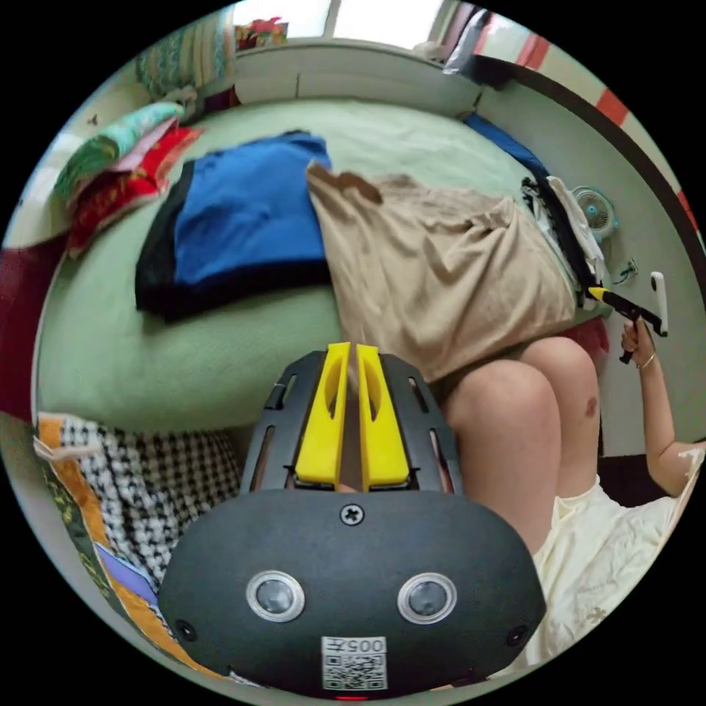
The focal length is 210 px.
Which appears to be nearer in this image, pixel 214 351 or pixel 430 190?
pixel 214 351

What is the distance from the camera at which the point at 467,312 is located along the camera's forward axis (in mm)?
302

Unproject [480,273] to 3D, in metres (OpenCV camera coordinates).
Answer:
(0.223, -0.152, 0.317)

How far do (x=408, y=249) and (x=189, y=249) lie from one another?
1.096 feet

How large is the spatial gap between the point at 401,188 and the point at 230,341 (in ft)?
1.441

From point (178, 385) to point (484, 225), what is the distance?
0.646 meters

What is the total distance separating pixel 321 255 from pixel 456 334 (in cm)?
23.3

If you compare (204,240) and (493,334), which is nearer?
(204,240)

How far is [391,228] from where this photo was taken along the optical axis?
12.42 inches

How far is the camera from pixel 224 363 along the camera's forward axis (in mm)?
232

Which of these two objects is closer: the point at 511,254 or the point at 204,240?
the point at 204,240

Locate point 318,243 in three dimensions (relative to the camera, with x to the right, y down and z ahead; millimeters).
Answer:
(-54, -158, 256)

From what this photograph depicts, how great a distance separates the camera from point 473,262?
320 mm

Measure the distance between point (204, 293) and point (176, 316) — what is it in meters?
0.057

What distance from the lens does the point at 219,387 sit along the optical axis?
231mm

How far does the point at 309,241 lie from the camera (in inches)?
9.94

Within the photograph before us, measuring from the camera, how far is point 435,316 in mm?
293

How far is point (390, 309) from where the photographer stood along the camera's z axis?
11.22 inches

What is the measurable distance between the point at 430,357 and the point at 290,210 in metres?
0.303

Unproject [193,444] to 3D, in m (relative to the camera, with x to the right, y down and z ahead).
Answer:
(-0.377, 0.200, 0.359)

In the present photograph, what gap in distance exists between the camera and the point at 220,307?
0.244 meters
